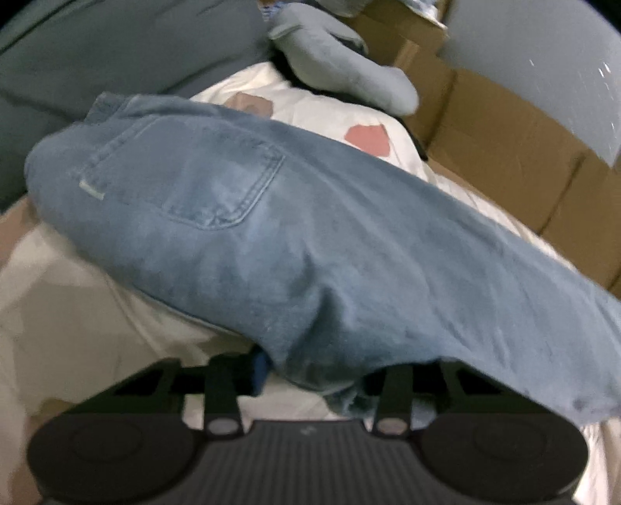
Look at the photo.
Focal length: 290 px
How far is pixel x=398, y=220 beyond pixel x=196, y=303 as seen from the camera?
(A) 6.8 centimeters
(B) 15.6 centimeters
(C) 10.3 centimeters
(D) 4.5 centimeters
C
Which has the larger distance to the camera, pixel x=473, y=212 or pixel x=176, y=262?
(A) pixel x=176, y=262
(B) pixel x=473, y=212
B
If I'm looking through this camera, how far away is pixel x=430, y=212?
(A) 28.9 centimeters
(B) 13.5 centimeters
A
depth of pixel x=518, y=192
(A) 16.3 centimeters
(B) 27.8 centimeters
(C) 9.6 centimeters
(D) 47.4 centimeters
D
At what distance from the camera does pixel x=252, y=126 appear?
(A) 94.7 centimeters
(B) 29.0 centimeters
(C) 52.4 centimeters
B
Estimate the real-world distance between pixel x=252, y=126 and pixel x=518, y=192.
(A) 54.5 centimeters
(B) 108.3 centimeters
A
